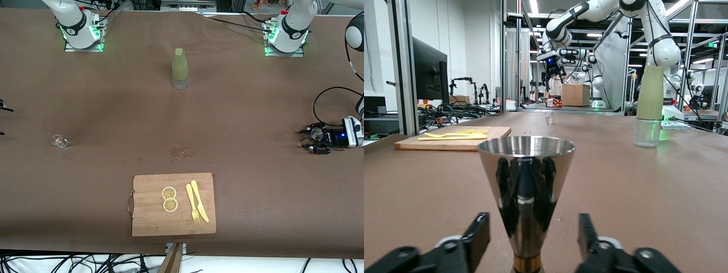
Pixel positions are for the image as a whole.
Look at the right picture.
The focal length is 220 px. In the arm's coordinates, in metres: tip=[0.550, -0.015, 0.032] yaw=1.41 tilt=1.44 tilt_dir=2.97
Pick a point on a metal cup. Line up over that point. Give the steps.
Metal cup: pixel (526, 208)
Where the gripper would land: (534, 222)
Offset right in the image ≈ -0.002 m
Offset up in the image ≈ -0.047 m (measured in the arm's xy plane; from this camera angle, the point appears above the landing spot)
Image right, in the arm's axes = (cos(yaw), sin(yaw)) = (cos(1.41), sin(1.41)) = (0.160, 0.987)
Image up, in the arm's axes = (-sin(yaw), cos(yaw)) = (-0.987, 0.160)
Move = offset right · image right + offset up · image up = -0.002 · (0.160, 0.987) + (-0.047) · (-0.987, 0.160) = (0.046, -0.009) m
New position = tip + move = (0.550, -0.015) + (0.046, -0.009) = (0.596, -0.024) m
Distance to move = √(0.046² + (-0.009)²) = 0.047 m
Lined up to begin with (within 0.02 m)? 0.047 ≥ 0.02, so no
